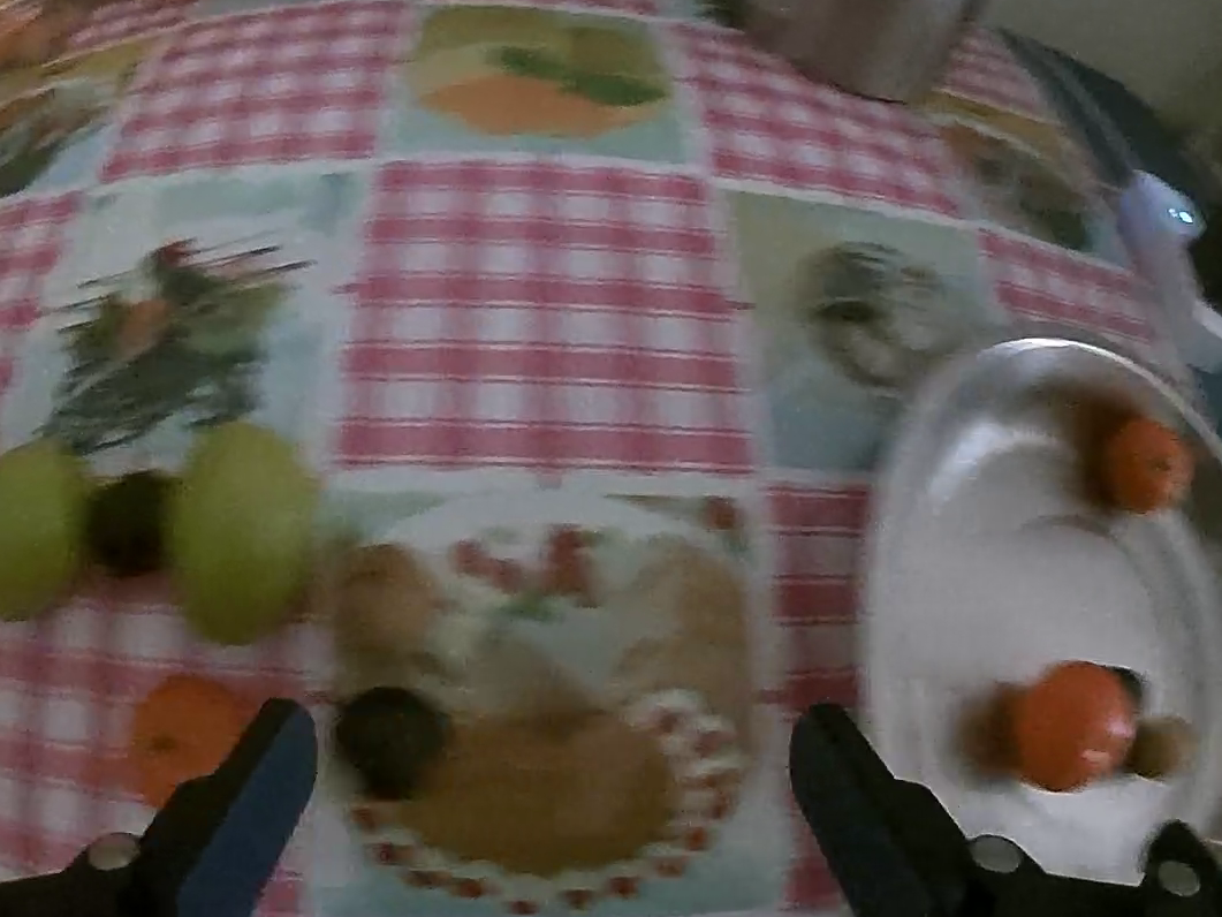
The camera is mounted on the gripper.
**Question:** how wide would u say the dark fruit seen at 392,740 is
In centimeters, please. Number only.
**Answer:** 2.7

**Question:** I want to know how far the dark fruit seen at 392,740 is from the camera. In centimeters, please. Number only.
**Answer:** 15.4

